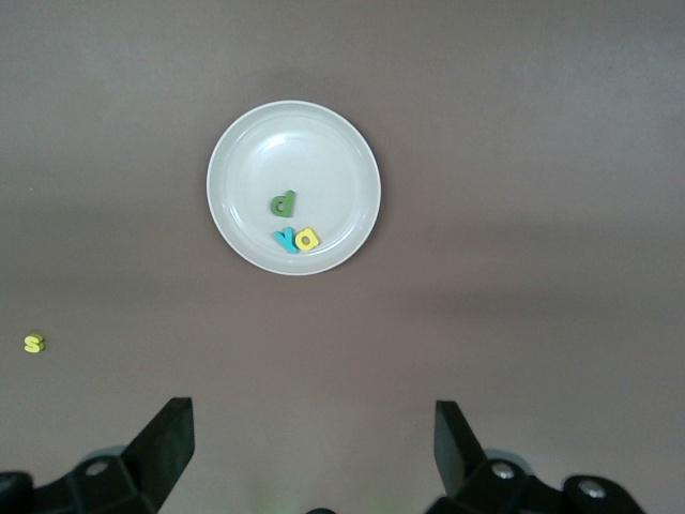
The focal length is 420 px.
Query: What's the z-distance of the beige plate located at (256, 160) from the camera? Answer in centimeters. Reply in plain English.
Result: The depth is 48.0 cm.
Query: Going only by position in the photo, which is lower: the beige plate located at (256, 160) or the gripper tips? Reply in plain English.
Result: The gripper tips are lower in the photo.
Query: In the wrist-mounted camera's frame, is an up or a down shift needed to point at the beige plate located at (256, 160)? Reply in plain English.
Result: Shift up.
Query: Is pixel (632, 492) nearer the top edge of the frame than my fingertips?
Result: No.
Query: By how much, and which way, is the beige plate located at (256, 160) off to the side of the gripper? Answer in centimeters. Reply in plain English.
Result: Roughly 8.9 cm left for the beige plate located at (256, 160).
